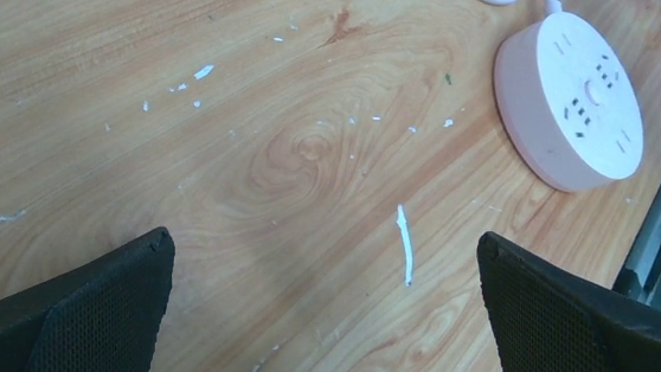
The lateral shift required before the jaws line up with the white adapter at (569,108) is 4.9 in right.
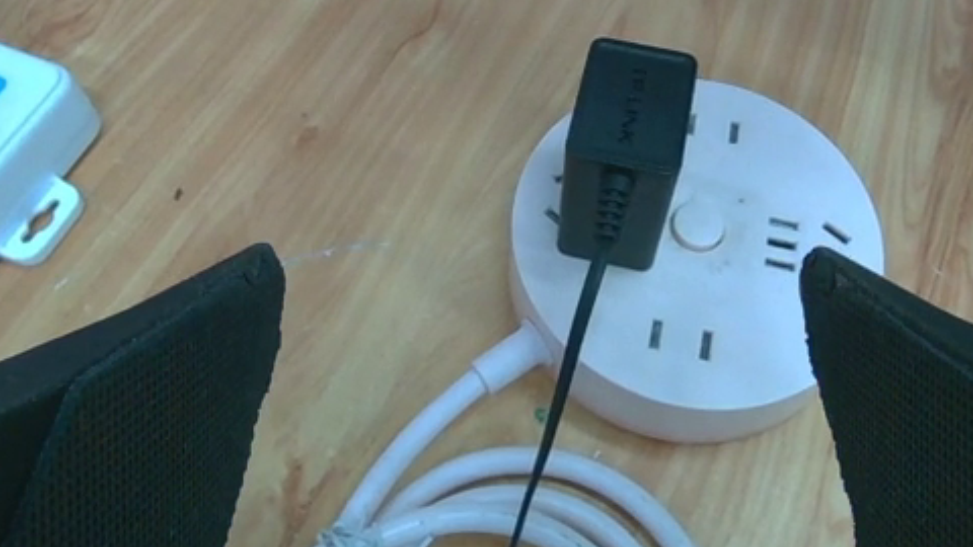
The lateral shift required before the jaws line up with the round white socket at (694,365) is 1.5 in right.
